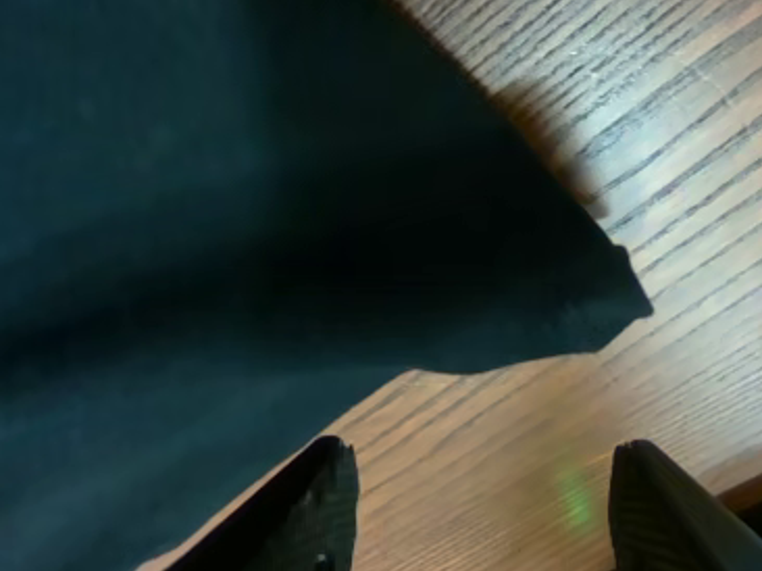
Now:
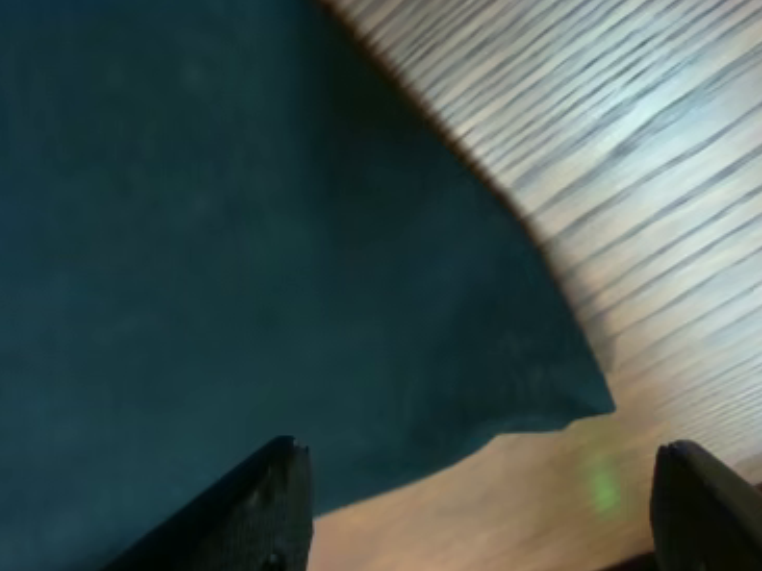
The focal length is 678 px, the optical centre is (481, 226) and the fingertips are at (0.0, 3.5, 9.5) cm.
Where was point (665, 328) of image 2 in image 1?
[621, 343]
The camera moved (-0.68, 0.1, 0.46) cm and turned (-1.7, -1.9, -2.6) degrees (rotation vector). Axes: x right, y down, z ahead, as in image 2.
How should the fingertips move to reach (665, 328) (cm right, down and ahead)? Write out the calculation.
In image 1: (621, 343)
Lens distortion: small
With the camera's turn undone = (621, 343) rotated by (1.7, 1.9, 2.6) degrees = (639, 330)
Parallax in x = 639 - 665 = -26 px
Pixels from centre = 639 - 481 = 158 px
Depth = (focal length · move right - pixels from centre · move ahead) / parallax = (678 · (-0.68) - 158 · 0.46) / (-26) = (-461.04 - 72.68) / (-26) = -533.72 / (-26) = 20.5 cm
Right of the camera = (x - centre x) · depth / focal length = (665 - 481) · 20.5 / 678 = 5.6 cm
Down from the camera = (y - centre y) · depth / focal length = (328 - 226) · 20.5 / 678 = 3.1 cm
From the fingertips = (right, down, depth) - fingertips = (5.6, 3.1, 20.5) - (0.0, 3.5, 9.5) = (5.6, -0.4, 11.0) cm
Is that point where the fingertips would close? no
